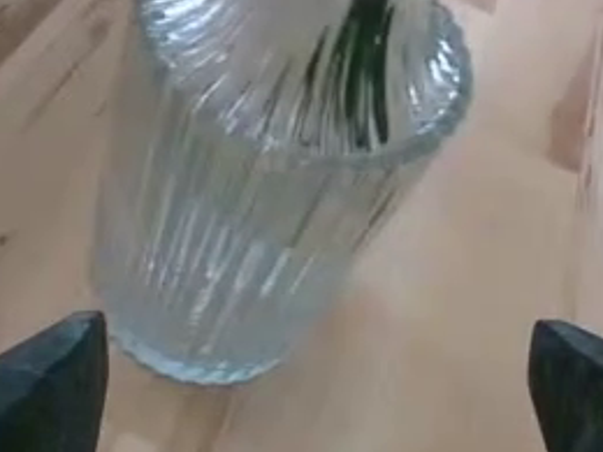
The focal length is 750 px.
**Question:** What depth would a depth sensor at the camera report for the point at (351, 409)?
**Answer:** 18.6 cm

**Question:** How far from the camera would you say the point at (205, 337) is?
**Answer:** 16.1 cm

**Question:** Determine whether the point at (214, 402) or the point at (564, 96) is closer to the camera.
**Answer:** the point at (214, 402)

